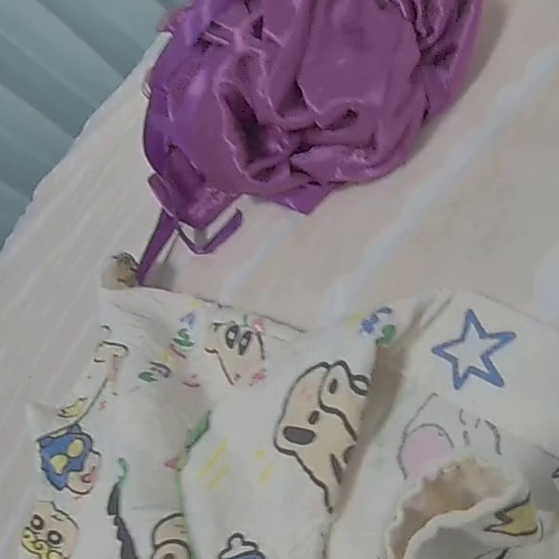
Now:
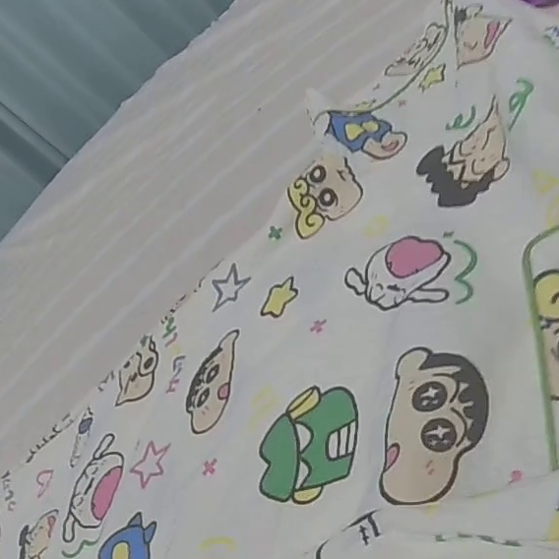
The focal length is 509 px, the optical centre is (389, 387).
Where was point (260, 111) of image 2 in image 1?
[30, 378]
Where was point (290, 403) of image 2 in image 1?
out of view
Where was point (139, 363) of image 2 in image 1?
out of view
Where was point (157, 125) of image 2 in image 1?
out of view
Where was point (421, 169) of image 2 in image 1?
[108, 509]
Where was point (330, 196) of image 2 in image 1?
[55, 536]
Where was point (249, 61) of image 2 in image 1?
[30, 295]
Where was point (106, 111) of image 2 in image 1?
out of view
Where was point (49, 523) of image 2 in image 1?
out of view
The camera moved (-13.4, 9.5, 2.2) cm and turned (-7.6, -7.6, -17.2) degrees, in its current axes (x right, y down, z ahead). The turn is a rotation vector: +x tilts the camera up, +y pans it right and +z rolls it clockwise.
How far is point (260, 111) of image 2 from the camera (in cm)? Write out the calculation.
Match in image 1: (30, 378)
Lens distortion: too large to triangulate
Estimated depth ≈ 41.9 cm
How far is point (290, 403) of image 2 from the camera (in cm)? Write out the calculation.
Match in image 1: out of view, so can't triangulate
Estimated depth ≈ 21.0 cm
